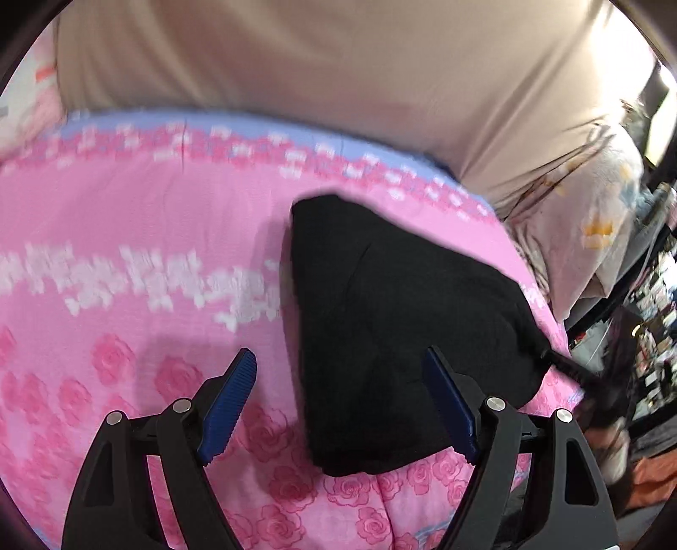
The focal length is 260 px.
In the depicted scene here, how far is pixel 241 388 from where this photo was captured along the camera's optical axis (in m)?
0.10

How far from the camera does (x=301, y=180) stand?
356 mm

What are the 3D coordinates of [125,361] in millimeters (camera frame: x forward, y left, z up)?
(132, 152, -55)

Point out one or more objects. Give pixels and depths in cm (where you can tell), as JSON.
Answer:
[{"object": "bed", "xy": [126, 262], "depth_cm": 17.3}, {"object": "pants", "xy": [405, 338]}]

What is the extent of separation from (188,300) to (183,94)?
444mm

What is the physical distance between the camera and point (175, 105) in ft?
1.16

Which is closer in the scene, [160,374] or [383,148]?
[160,374]

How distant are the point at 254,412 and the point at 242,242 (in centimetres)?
16.0

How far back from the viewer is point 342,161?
0.44 metres

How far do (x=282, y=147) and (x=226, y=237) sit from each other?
9.77 inches

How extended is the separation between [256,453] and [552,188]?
0.87 meters

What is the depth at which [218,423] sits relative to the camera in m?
0.07

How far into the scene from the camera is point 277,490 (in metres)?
0.12

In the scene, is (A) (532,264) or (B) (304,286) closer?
(B) (304,286)

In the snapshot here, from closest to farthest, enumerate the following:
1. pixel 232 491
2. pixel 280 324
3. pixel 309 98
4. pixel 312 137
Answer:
pixel 232 491, pixel 280 324, pixel 309 98, pixel 312 137

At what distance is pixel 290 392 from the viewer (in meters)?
0.18

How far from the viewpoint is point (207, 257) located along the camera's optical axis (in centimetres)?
21.5

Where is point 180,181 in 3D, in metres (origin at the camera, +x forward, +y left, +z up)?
(0.258, 0.194, 0.124)
